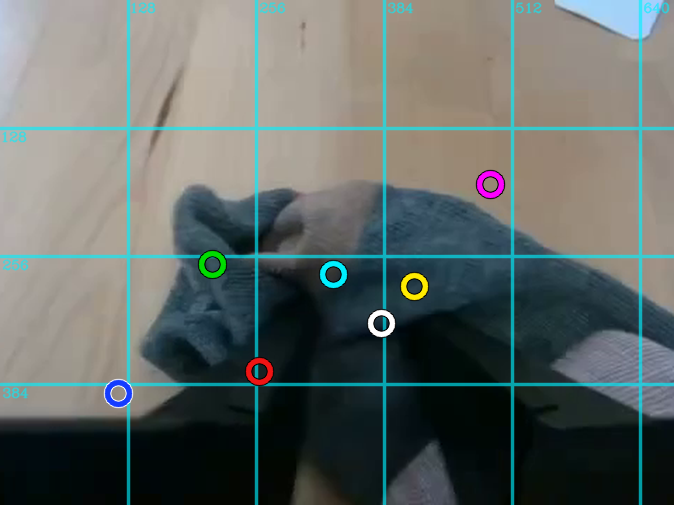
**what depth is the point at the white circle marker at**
9.6 cm

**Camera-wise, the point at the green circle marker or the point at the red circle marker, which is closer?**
the point at the red circle marker

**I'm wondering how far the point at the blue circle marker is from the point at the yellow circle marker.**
6.7 cm

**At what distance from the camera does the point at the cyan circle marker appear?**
9.9 cm

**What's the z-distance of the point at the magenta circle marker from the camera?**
12.1 cm

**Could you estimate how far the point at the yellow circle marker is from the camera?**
9.8 cm

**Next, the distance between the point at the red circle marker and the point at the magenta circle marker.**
8.2 cm

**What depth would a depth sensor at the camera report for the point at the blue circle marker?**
9.4 cm

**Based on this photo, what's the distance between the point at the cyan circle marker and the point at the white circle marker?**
1.5 cm

